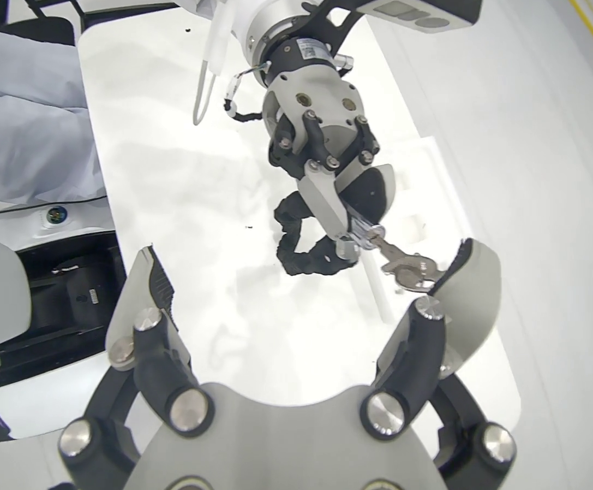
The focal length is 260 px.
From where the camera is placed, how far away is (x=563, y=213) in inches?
50.33

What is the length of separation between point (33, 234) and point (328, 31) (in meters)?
0.82

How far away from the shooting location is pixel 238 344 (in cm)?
42.9

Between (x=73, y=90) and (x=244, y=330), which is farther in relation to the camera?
(x=73, y=90)

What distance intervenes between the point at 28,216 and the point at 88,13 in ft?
3.12

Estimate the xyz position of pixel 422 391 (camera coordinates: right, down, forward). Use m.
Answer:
(0.032, 0.037, 0.066)

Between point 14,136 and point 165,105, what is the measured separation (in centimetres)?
30.9

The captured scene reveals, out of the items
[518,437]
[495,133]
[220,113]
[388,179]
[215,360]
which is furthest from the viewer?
[495,133]

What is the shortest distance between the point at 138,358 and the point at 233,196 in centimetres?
40.5

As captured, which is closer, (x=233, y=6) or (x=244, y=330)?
(x=233, y=6)

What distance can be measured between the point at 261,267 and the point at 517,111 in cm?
173.6

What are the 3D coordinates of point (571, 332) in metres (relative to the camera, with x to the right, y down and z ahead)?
(1.368, 0.440, 1.196)

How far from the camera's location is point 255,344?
43.3 cm

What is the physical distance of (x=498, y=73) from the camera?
4.365 feet

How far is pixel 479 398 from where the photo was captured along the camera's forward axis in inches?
18.75

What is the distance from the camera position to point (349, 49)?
0.52 metres

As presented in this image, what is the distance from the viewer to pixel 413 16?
0.398ft

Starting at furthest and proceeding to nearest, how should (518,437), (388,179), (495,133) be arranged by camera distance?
(495,133), (518,437), (388,179)

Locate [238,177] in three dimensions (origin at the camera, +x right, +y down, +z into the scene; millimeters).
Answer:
(-106, -121, 460)

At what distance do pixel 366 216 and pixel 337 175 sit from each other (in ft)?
0.15

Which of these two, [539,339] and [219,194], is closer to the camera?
[219,194]

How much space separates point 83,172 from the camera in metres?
0.54

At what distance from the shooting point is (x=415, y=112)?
1217mm
